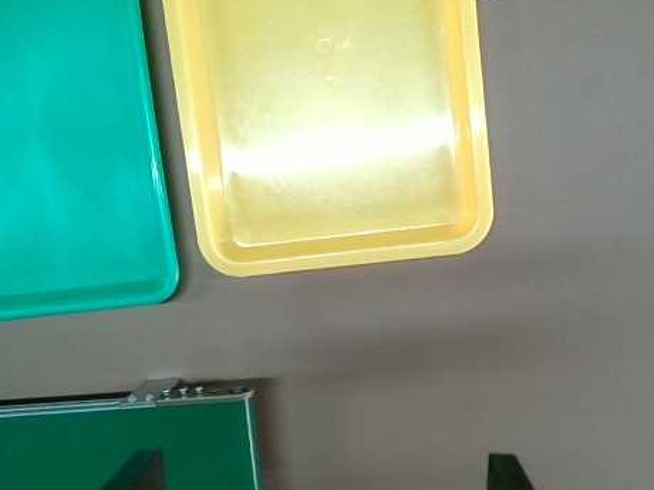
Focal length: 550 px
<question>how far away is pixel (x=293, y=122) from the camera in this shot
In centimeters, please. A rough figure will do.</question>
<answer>51 cm</answer>
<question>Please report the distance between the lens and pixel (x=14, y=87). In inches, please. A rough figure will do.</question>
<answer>21 in</answer>
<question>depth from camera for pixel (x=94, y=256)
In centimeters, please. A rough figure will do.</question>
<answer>54 cm</answer>
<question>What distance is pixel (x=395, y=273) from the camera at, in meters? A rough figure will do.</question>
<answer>0.52 m</answer>
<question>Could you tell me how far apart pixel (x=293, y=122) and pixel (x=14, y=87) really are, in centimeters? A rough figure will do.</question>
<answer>26 cm</answer>
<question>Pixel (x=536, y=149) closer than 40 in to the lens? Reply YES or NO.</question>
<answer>YES</answer>
